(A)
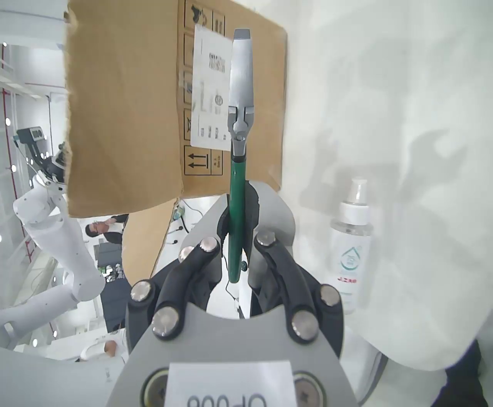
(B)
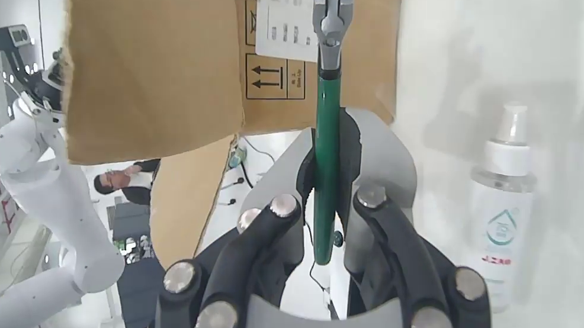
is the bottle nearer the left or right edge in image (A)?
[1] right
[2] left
1
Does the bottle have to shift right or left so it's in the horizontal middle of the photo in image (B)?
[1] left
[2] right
1
